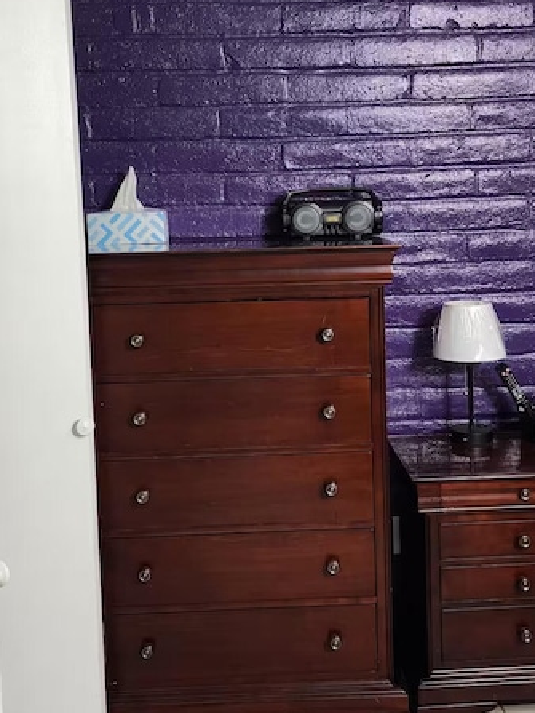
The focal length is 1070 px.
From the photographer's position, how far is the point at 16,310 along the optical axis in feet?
8.27

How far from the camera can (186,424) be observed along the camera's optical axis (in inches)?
113

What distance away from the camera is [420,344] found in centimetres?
339

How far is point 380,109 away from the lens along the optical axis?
10.7 feet

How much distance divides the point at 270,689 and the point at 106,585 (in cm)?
52

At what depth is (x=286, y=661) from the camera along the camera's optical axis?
295 cm

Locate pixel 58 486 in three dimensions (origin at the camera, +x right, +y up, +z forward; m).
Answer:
(-0.50, -0.31, 2.62)

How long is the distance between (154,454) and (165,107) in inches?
42.5

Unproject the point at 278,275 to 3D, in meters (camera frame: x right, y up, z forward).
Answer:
(0.03, 0.21, 2.78)

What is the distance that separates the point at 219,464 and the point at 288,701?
2.19 ft

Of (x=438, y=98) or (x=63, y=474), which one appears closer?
(x=63, y=474)

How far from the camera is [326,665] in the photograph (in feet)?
9.68

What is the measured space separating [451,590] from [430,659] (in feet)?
0.64

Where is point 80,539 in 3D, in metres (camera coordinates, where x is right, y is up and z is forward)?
(-0.46, -0.44, 2.68)

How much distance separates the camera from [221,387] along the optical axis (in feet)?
9.33

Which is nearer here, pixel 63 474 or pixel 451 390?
pixel 63 474

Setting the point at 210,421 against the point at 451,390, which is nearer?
the point at 210,421

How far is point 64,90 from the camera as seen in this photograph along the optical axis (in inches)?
98.5

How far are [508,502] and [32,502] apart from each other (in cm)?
126

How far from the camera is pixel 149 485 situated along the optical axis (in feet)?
9.49

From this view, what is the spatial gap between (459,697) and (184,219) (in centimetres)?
159
